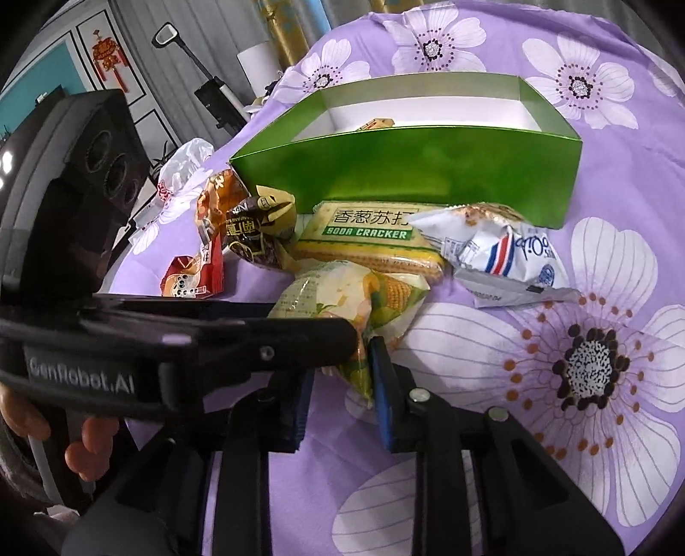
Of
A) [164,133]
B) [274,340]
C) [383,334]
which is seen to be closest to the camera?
[274,340]

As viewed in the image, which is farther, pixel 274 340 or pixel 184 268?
pixel 184 268

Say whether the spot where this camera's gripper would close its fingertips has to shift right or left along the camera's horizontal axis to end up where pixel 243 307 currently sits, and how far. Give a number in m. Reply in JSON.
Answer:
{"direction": "left", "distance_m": 0.055}

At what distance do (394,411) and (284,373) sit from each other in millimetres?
40

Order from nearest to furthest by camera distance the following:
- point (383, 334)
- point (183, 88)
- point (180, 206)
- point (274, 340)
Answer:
point (274, 340), point (383, 334), point (180, 206), point (183, 88)

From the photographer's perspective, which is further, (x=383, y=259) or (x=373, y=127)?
(x=373, y=127)

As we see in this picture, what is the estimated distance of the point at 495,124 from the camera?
0.801ft

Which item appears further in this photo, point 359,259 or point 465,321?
point 359,259

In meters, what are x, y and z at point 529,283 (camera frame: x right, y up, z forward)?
(0.082, -0.002, 0.095)

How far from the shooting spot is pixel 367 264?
15.5cm

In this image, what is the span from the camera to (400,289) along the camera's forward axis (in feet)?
0.413

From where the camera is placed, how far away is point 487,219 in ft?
0.340

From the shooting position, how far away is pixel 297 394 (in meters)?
0.078

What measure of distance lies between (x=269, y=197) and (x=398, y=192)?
9.1cm

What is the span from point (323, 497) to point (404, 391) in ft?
0.227

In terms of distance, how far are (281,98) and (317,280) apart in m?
0.579

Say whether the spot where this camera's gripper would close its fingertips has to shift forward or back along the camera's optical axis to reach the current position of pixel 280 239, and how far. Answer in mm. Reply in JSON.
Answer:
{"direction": "forward", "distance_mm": 43}

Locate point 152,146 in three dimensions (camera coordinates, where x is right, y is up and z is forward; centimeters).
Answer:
(-166.5, 116.0, 161.2)

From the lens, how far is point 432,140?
13.2 cm

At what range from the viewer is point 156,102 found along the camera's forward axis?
4.788ft

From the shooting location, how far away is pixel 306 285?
0.122 meters

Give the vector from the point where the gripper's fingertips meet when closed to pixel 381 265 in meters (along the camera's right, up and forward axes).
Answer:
(0.020, 0.044, 0.020)

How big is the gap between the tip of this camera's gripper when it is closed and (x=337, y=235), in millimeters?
79

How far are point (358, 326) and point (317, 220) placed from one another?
11.0cm

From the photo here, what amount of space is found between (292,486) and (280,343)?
0.272 ft

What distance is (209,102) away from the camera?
98.3 centimetres

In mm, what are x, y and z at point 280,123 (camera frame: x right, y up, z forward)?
(-70, 172, 248)
